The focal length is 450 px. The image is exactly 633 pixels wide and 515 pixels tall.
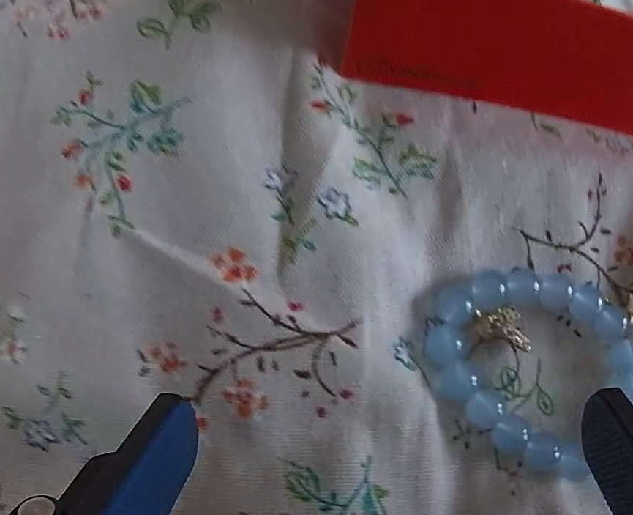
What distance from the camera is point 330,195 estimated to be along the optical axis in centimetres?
15.6

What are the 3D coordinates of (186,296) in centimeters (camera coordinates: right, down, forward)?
(-3.6, 1.1, 14.6)

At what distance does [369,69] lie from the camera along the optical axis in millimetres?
166

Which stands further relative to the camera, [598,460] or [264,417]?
[264,417]

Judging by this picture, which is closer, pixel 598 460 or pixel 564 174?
pixel 598 460

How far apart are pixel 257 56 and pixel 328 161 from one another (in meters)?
0.04

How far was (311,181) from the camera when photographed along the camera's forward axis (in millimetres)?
157

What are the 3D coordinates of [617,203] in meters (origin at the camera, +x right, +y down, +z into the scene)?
(0.101, -0.018, 0.161)

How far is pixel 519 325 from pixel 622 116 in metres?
0.09

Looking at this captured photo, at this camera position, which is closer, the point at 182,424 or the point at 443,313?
the point at 182,424

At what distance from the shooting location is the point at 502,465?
0.14 m

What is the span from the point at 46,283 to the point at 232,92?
0.08 meters

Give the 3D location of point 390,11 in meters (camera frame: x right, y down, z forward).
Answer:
(0.019, -0.069, 0.139)

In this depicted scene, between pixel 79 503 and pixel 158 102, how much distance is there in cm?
12.2

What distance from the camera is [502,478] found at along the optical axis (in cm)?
14.0

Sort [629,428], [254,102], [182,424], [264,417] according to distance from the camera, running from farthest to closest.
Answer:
[254,102] → [264,417] → [182,424] → [629,428]

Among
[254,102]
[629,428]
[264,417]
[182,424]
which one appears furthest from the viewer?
[254,102]

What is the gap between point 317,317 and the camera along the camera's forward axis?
0.15m

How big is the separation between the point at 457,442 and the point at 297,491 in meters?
0.05

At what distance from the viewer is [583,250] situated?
0.16 meters

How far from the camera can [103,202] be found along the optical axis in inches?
5.98

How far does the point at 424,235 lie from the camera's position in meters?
0.16

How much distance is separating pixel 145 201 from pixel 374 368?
3.19 inches
